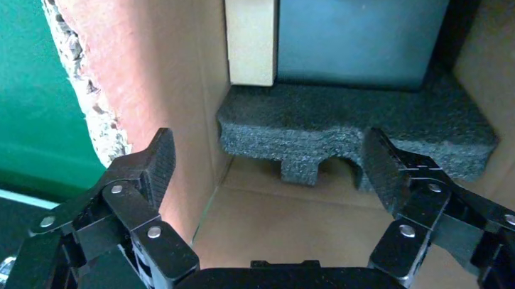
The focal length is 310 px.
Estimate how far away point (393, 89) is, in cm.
35.1
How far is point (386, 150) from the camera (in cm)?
13.5
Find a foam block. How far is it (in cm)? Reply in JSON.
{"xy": [354, 129], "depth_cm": 29.9}
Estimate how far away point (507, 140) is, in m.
0.259
